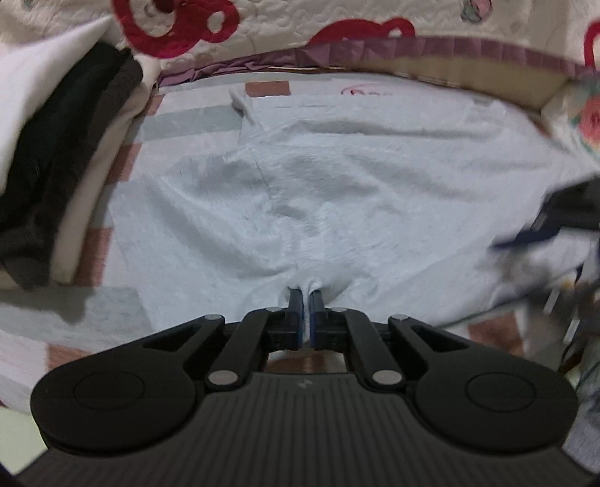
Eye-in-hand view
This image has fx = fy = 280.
[request] What's the depth of point 285,215 in this frame? Tell me briefly.
[reply] About 257 mm from the camera.
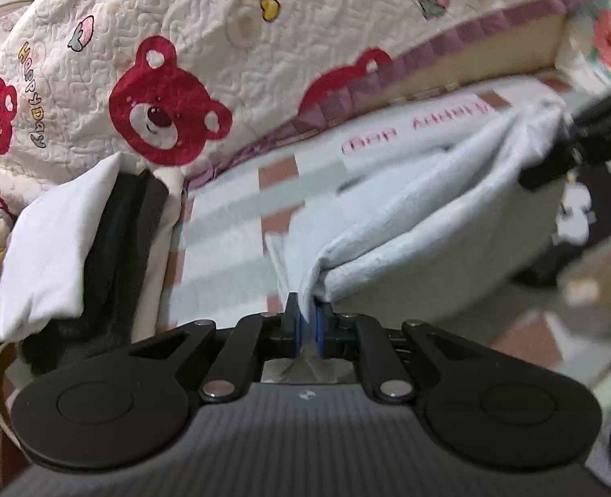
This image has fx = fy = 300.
[request] What's the depth of point 466,356 in this frame? Tell me briefly.
[reply] About 73 mm from the camera.
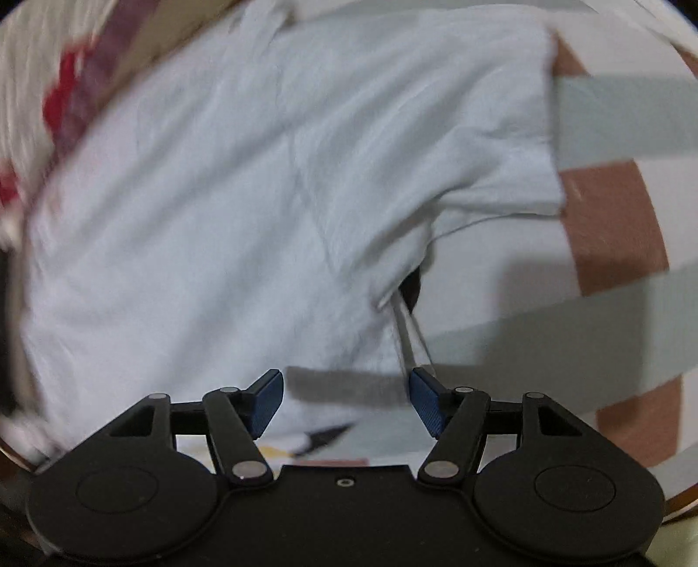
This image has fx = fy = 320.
[request] What's the depth of point 125,249 in this frame? Tell me briefly.
[reply] About 240 mm from the camera.
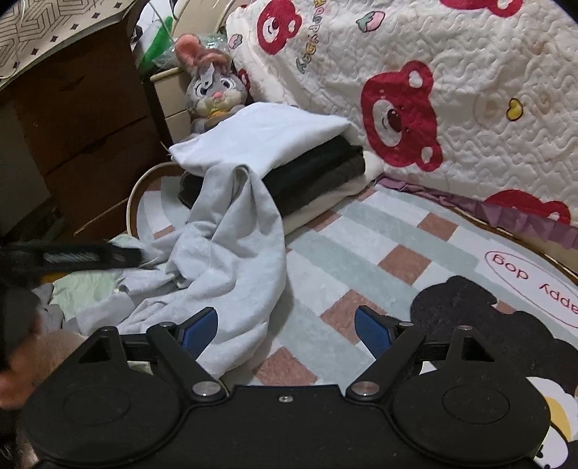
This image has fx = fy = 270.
[request] What's the depth of point 465,226 in this frame? Tell me briefly.
[reply] About 449 mm from the camera.
